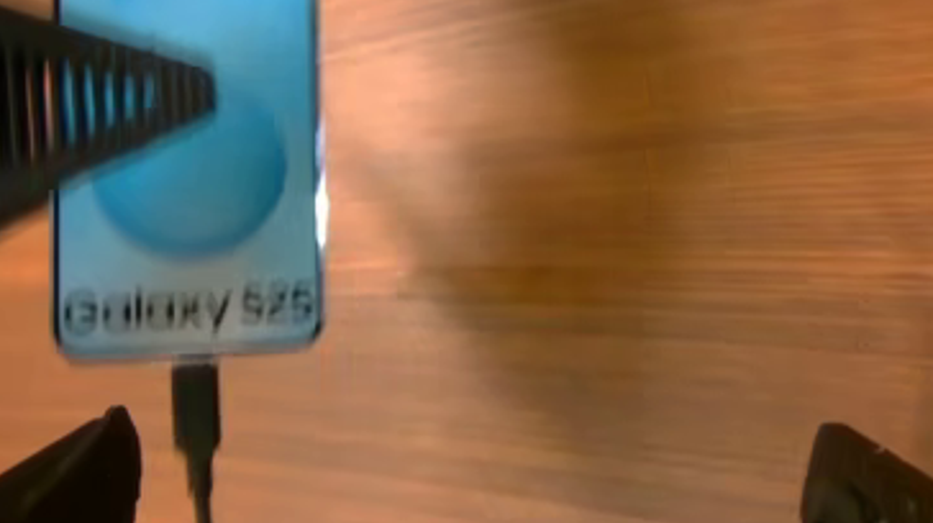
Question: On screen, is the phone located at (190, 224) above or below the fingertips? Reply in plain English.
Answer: In the frame, the phone located at (190, 224) is above the fingertips.

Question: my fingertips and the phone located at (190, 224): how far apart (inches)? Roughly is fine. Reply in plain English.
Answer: Around 6 in to the phone located at (190, 224).

